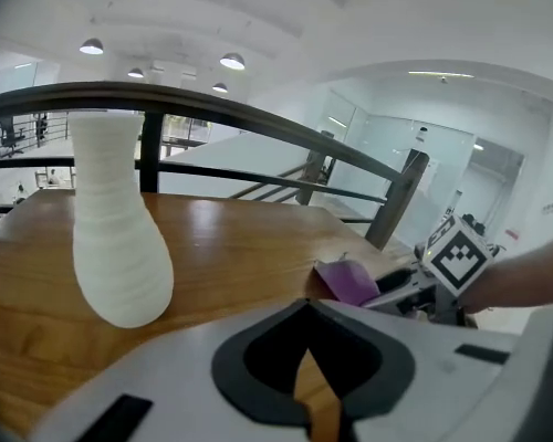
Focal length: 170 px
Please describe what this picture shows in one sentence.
The picture shows a ribbed white vase on a wooden table in a bright interior, with a gripper in the foreground and another gripping device near a purple object on the right.
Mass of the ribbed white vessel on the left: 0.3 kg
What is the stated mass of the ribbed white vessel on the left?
The stated mass of the vessel is 0.3 kg.
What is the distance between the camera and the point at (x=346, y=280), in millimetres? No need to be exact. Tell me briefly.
The camera is 258mm from the point at (x=346, y=280).
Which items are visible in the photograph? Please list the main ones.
White vase, wooden table, railing, purple object, grippers, marker cube, ceiling lamps
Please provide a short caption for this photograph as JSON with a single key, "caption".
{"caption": "A white vase on a wooden table beside a dark railing"}
